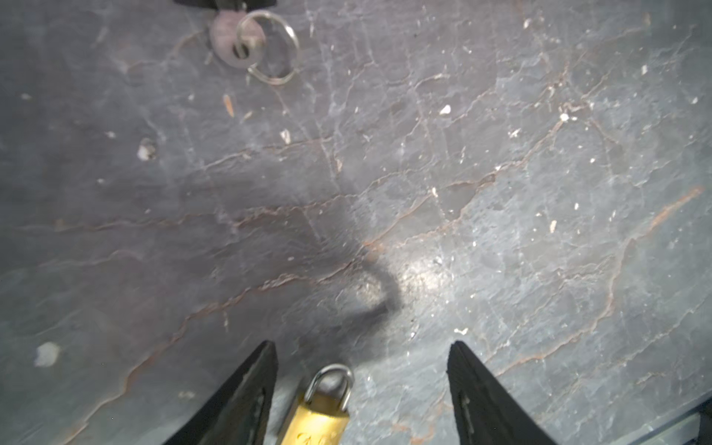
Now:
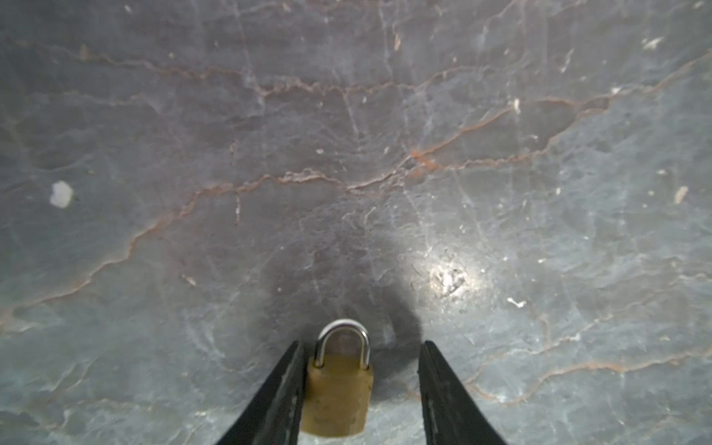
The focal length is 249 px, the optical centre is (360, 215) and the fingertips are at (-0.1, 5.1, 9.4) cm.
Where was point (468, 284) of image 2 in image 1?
[424, 328]
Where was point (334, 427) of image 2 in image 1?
out of view
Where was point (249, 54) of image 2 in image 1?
[219, 197]
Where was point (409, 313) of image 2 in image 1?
[383, 363]
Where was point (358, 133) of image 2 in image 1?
[320, 237]
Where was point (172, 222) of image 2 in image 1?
[165, 349]
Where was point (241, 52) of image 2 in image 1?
[212, 196]
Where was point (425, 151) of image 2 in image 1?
[374, 239]
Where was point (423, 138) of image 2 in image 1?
[371, 230]
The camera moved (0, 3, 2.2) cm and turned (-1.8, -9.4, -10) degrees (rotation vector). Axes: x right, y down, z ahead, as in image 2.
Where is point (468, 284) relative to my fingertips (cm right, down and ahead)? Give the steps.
Same point in image 1: (424, 328)
Lens distortion: small
Without the rotation = (424, 328) rotated by (1.8, 9.4, 10) degrees = (447, 337)
Shift in y = 337 - 284 = 53 px
Pixels from centre = 337 - 215 = 122 px
Depth = (focal length * move down - pixels from centre * move ahead) / shift = (249 * 3 - 122 * 2.2) / 53 = (747 - 268.4) / 53 = 478.6 / 53 = 9.0 cm
Right of the camera = (x - centre x) * depth / focal length = (468 - 360) * 9.0 / 249 = 3.9 cm
Down from the camera = (y - centre y) * depth / focal length = (284 - 215) * 9.0 / 249 = 2.5 cm
Offset = (right, down, depth) - fingertips = (3.9, 2.5, 9.0) - (-0.1, 5.1, 9.4) = (4.0, -2.6, -0.4) cm
Is that point where the fingertips would close? no
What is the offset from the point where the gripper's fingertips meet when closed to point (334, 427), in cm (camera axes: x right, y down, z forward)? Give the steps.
Same point in image 1: out of view, so can't triangulate
Depth ~ 8.7 cm
Right of the camera ~ -0.9 cm
Down from the camera ~ 7.0 cm
Offset = (right, down, depth) - fingertips = (-0.9, 7.0, 8.7) - (-0.1, 5.1, 9.4) = (-0.8, 1.9, -0.7) cm
Is that point where the fingertips would close? maybe
